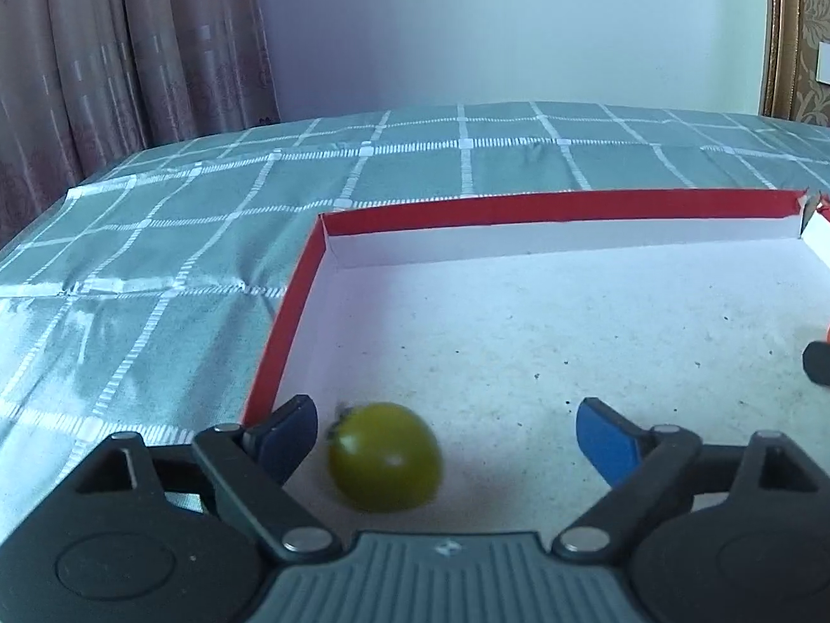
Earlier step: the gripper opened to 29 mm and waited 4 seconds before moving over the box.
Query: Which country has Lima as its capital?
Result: Peru
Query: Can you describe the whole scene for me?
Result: A black gripper with blue-lined fingers reaches over a shallow white box with a red rim, and a round yellowish-green tomato sits near its left finger. The box rests on a surface covered with a blue-green cloth with white checked lines. Behind it are a patterned curtain and a pale wall.
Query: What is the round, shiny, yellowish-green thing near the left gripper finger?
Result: It looks like a green tomato.
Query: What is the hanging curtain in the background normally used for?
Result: A curtain is normally used to cover a window to block light or give privacy.
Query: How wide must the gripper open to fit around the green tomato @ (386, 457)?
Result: around 3.4 centimeters
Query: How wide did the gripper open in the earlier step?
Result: 29 mm
